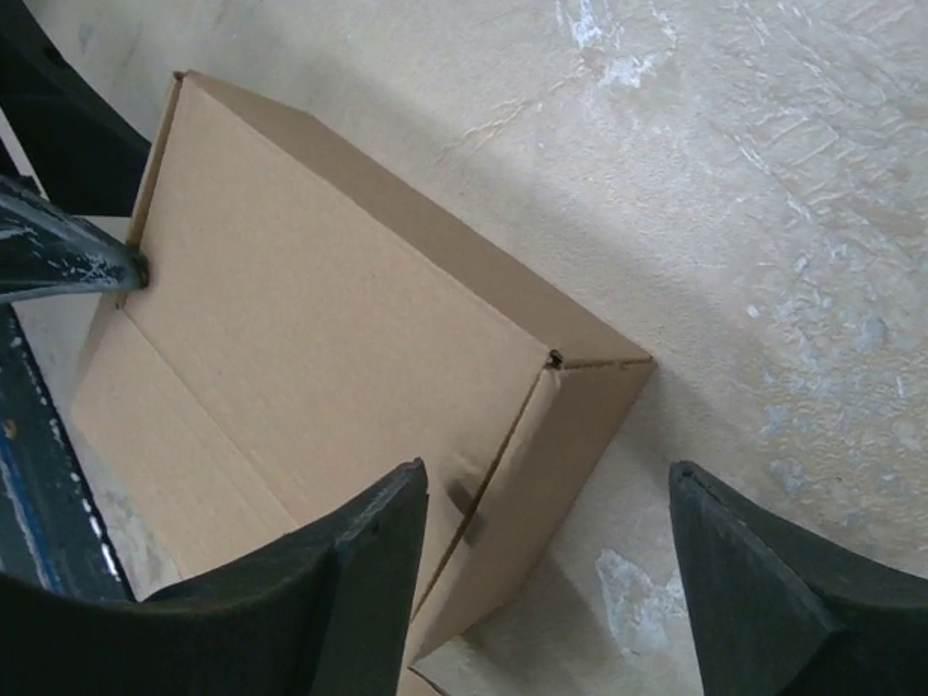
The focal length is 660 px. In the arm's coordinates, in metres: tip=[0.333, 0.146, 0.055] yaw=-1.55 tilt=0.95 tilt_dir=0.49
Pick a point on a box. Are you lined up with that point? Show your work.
Box: pixel (344, 342)
Going straight down, the gripper lands at: (634, 435)
Offset right in the picture ~ -0.064 m
Offset up in the picture ~ 0.026 m
Picture right, in the arm's axes = (cos(yaw), sin(yaw)) = (cos(-1.55), sin(-1.55)) = (0.021, -1.000)
Picture up, in the arm's axes = (-sin(yaw), cos(yaw)) = (1.000, 0.021)
Move = offset right * picture right + offset up * picture up = -0.064 * (0.021, -1.000) + 0.026 * (1.000, 0.021) = (0.025, 0.065) m
Goal = tip + move = (0.333, 0.146) + (0.025, 0.065) = (0.358, 0.211) m
Distance to move = sqrt(0.025**2 + 0.065**2) = 0.070 m
Lined up (within 0.02 m)? 0.070 >= 0.02, so no
